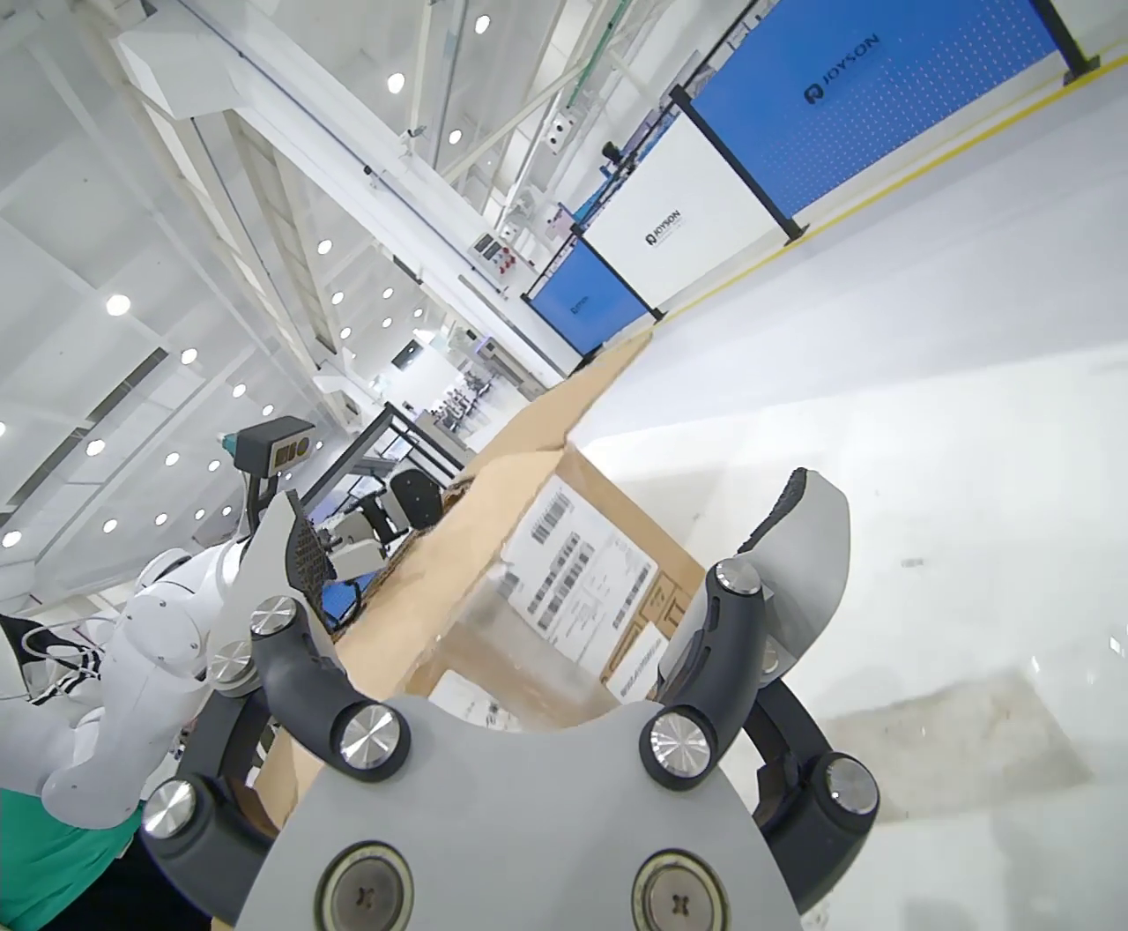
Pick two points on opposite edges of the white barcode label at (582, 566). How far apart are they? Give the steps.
Real span ≈ 7.4 cm
Opposite edges: (533, 627), (615, 527)
Span in the image = sqrt((615 - 533)^2 + (627 - 527)^2) = 129 px
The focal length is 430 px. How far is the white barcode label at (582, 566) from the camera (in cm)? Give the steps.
Depth = focal length * real span / span in the image = 430 * 7.4 / 129 = 24.7 cm
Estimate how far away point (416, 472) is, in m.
0.40
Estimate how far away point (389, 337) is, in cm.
631.5
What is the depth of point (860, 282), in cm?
165.0
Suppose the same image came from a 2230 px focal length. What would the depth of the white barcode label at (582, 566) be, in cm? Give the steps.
Depth = focal length * real span / span in the image = 2230 * 7.4 / 129 = 127.9 cm
